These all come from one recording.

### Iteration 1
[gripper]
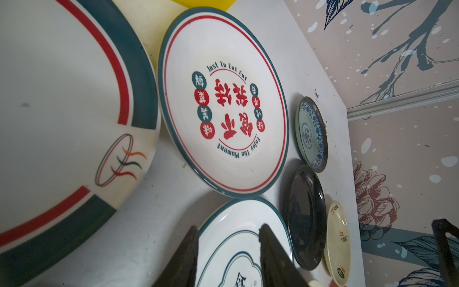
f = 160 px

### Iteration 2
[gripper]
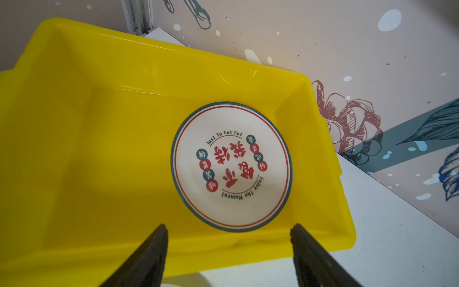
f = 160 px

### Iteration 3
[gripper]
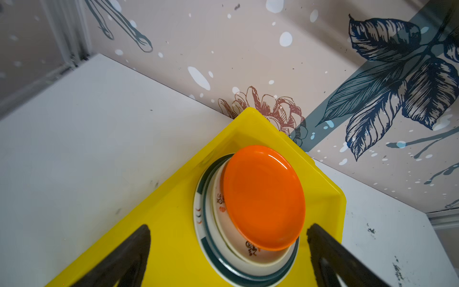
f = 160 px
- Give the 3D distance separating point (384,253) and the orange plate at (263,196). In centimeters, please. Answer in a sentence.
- My estimate is 40.5 cm.
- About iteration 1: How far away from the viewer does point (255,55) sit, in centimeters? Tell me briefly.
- 23.6 cm from the camera.
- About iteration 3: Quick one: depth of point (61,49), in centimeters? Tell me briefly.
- About 34.6 cm.
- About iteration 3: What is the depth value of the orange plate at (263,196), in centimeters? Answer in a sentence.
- It's 25.8 cm away.
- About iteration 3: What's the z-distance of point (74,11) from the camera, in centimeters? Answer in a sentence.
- Its depth is about 31.2 cm.
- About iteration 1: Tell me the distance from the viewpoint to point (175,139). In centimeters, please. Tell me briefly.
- Maybe 12.4 cm.
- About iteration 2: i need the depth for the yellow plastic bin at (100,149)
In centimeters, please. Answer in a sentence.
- It's 22.3 cm away.
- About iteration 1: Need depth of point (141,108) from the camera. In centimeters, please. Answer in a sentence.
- I'd say 12.0 cm.
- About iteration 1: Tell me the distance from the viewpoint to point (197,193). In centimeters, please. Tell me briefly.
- 15.5 cm from the camera.
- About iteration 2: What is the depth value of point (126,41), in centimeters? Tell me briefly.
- Somewhere near 20.9 cm.
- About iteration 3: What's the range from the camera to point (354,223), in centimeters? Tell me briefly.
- About 41.0 cm from the camera.
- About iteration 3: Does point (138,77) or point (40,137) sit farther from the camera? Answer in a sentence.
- Point (138,77) lies farther out.
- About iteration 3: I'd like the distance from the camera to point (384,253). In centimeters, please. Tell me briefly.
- Depth: 40.1 cm.
